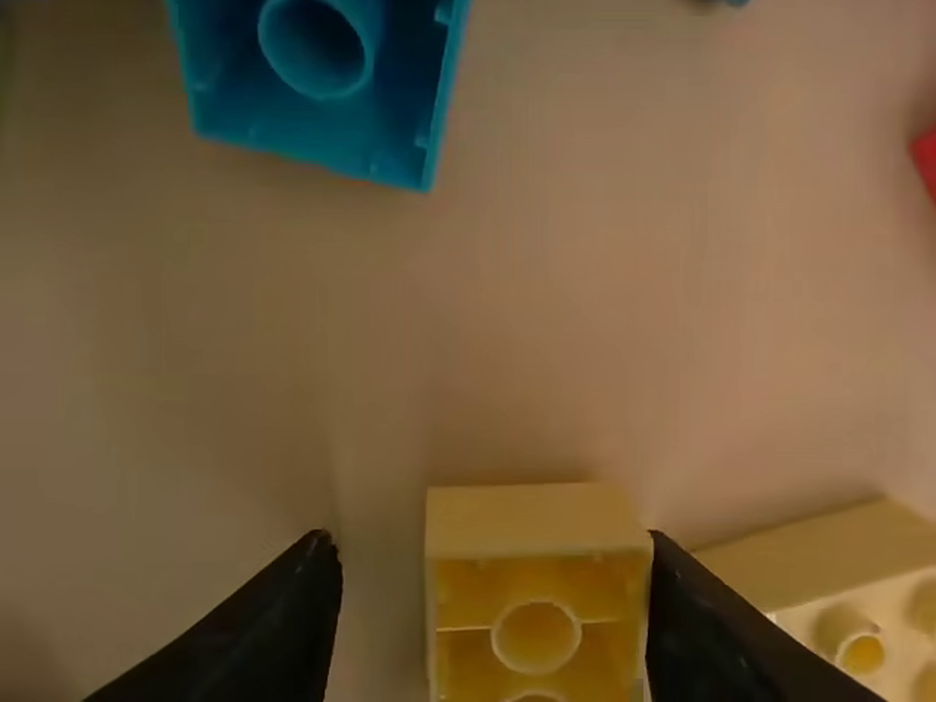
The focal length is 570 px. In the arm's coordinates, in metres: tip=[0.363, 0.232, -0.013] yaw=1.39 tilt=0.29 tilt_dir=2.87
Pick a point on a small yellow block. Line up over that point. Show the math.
Small yellow block: at (533, 521)
Spot straight below the gripper: (483, 563)
Offset right in the picture: about 0.008 m
Offset up in the picture: about 0.010 m
Picture right, in the arm's axes = (cos(yaw), sin(yaw)) = (cos(1.39), sin(1.39)) = (0.180, 0.984)
Picture up, in the arm's axes = (-sin(yaw), cos(yaw)) = (-0.984, 0.180)
Move = offset right * picture right + offset up * picture up = 0.008 * (0.180, 0.984) + 0.010 * (-0.984, 0.180) = (-0.008, 0.010) m
Target = tip + move = (0.363, 0.232) + (-0.008, 0.010) = (0.355, 0.242) m
Length of the move = sqrt((-0.008)^2 + 0.010^2) = 0.013 m
Lined up before moving (within 0.02 m)? 0.013 < 0.02, so yes
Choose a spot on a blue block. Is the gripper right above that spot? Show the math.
Blue block: at (328, 97)
Spot straight below the gripper: (483, 563)
Offset right in the picture: about -0.019 m
Offset up in the picture: about 0.069 m
Picture right, in the arm's axes = (cos(yaw), sin(yaw)) = (cos(1.39), sin(1.39)) = (0.180, 0.984)
Picture up, in the arm's axes = (-sin(yaw), cos(yaw)) = (-0.984, 0.180)
Move = offset right * picture right + offset up * picture up = -0.019 * (0.180, 0.984) + 0.069 * (-0.984, 0.180) = (-0.071, -0.006) m
Target = tip + move = (0.363, 0.232) + (-0.071, -0.006) = (0.292, 0.226) m
Length of the move = sqrt((-0.071)^2 + (-0.006)^2) = 0.071 m
Lined up (within 0.02 m)? 0.071 >= 0.02, so no
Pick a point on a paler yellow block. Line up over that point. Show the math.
Paler yellow block: at (827, 557)
Spot straight below the gripper: (483, 563)
Offset right in the picture: about 0.060 m
Offset up in the picture: about -0.002 m
Picture right, in the arm's axes = (cos(yaw), sin(yaw)) = (cos(1.39), sin(1.39)) = (0.180, 0.984)
Picture up, in the arm's axes = (-sin(yaw), cos(yaw)) = (-0.984, 0.180)
Move = offset right * picture right + offset up * picture up = 0.060 * (0.180, 0.984) + (-0.002) * (-0.984, 0.180) = (0.013, 0.059) m
Target = tip + move = (0.363, 0.232) + (0.013, 0.059) = (0.376, 0.291) m
Length of the move = sqrt(0.013^2 + 0.059^2) = 0.060 m
Lined up before moving (within 0.02 m)? 0.060 >= 0.02, so no
